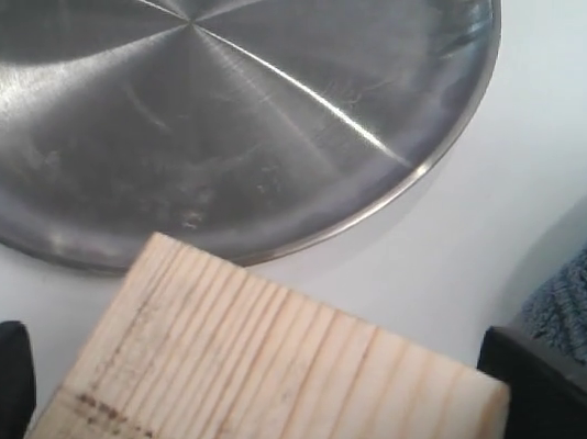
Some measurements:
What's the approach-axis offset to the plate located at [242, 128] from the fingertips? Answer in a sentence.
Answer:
Measured along the approach axis, the fingertips are short of the plate located at [242, 128] by 12.9 centimeters.
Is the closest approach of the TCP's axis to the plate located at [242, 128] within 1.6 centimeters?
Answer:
no
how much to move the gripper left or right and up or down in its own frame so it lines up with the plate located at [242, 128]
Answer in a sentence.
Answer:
The sideways and vertical offset from the gripper's axis to the plate located at [242, 128] is 0.2 centimeters left and 3.9 centimeters up.
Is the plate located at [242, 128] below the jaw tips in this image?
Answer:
No.
